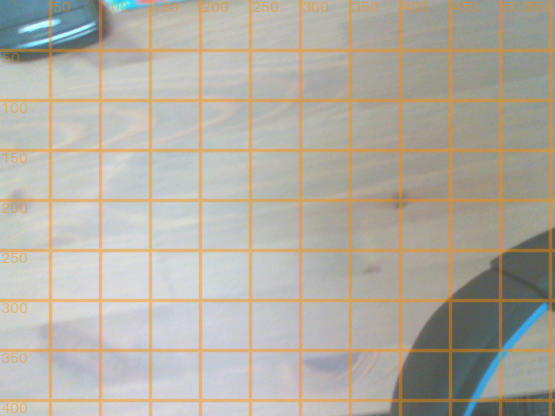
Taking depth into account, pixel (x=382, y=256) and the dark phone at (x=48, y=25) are 22 centimeters apart.
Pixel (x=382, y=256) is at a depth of 30 centimeters.
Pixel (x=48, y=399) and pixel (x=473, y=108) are 30 centimeters apart.
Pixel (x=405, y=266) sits 30 centimeters from the camera.
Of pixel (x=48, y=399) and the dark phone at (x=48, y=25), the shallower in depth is the dark phone at (x=48, y=25).
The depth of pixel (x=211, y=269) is 30 centimeters.
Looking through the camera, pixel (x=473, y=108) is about 28 centimeters away.
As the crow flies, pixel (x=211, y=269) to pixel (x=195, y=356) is 5 centimeters.
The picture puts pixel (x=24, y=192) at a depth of 30 centimeters.
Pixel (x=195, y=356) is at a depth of 31 centimeters.
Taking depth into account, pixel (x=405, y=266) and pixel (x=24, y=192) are 22 centimeters apart.
